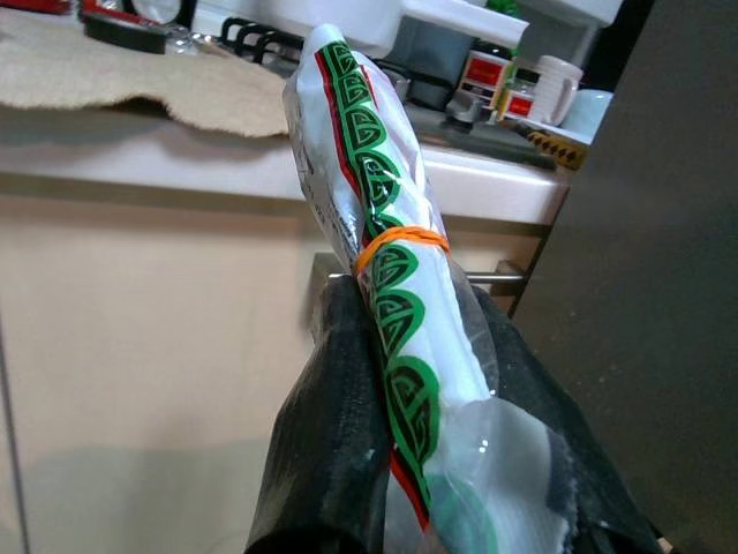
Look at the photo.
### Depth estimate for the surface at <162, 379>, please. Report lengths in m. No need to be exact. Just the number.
0.34

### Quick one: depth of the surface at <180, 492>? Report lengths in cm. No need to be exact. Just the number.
41

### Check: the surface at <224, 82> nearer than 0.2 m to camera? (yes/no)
No.

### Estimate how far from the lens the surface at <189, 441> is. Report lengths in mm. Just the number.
383

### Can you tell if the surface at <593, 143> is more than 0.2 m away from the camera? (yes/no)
Yes.

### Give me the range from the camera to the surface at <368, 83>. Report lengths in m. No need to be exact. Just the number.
0.11

